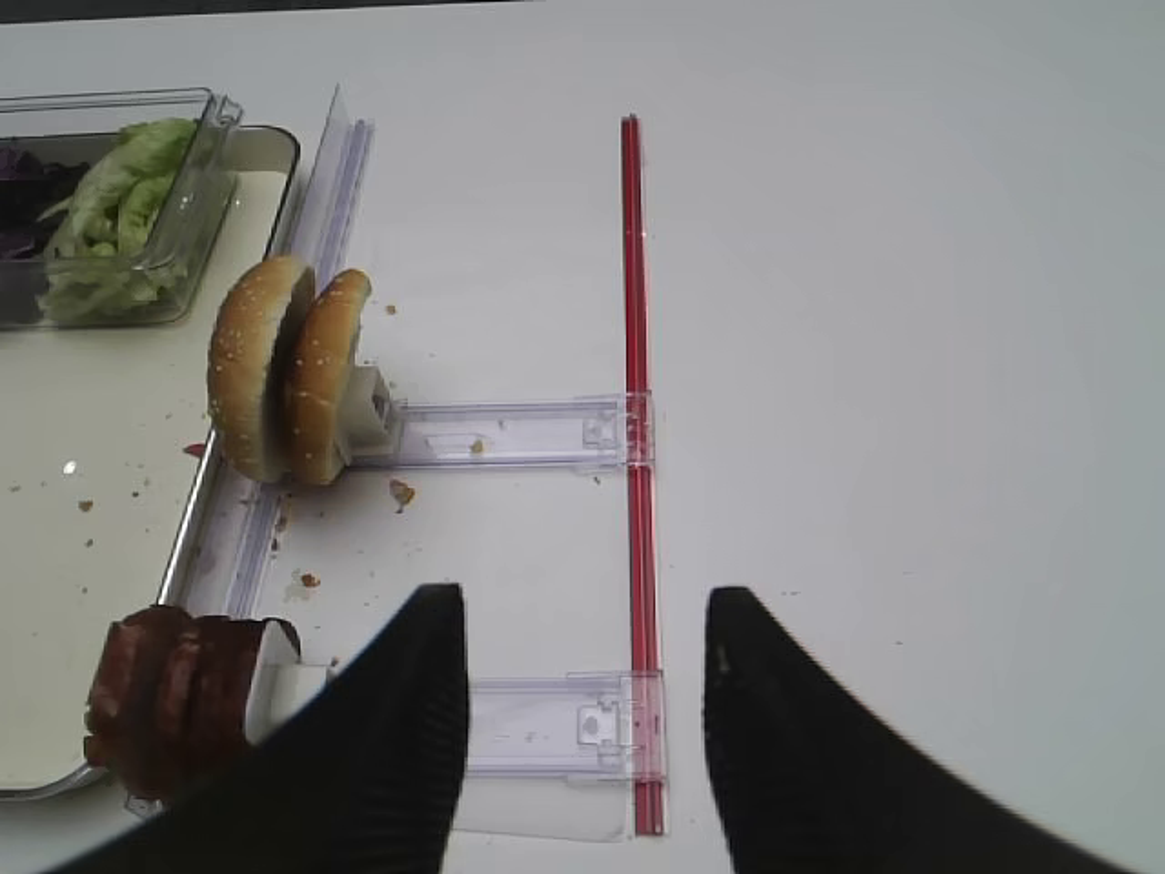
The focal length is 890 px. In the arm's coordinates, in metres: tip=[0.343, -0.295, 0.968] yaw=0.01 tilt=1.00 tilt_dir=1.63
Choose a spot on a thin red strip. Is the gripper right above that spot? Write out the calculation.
Thin red strip: at (632, 399)
Going straight down, the gripper lands at: (626, 860)
Offset right in the picture ≈ 0.008 m
Offset up in the picture ≈ 0.181 m
Picture right, in the arm's axes = (cos(yaw), sin(yaw)) = (cos(0.01), sin(0.01)) = (1.000, 0.010)
Picture up, in the arm's axes = (-sin(yaw), cos(yaw)) = (-0.010, 1.000)
Move = offset right × picture right + offset up × picture up = 0.008 × (1.000, 0.010) + 0.181 × (-0.010, 1.000) = (0.006, 0.181) m
New position = tip + move = (0.343, -0.295) + (0.006, 0.181) = (0.349, -0.114) m
Distance to move = √(0.006² + 0.181²) = 0.181 m
Lined up (within 0.02 m)? 0.181 ≥ 0.02, so no
